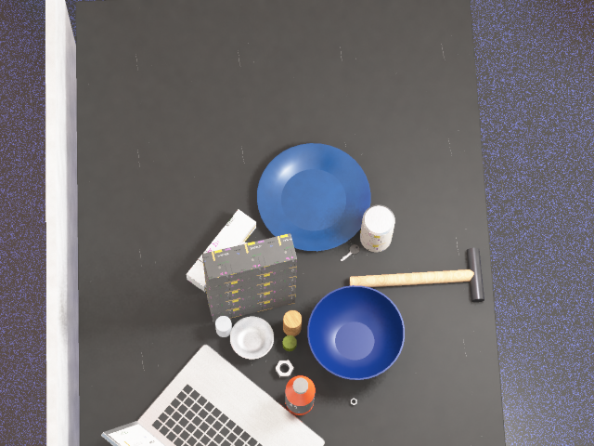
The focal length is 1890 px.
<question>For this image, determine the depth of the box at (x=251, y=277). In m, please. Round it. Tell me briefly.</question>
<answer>3.7 meters or so.</answer>
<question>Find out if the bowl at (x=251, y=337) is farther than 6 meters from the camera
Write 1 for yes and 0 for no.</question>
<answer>0</answer>
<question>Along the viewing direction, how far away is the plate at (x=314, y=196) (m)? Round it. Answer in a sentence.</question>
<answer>The plate at (x=314, y=196) sits about 4.0 meters away.</answer>
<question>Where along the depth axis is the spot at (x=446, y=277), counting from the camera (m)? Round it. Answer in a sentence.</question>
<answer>It's 3.9 meters away.</answer>
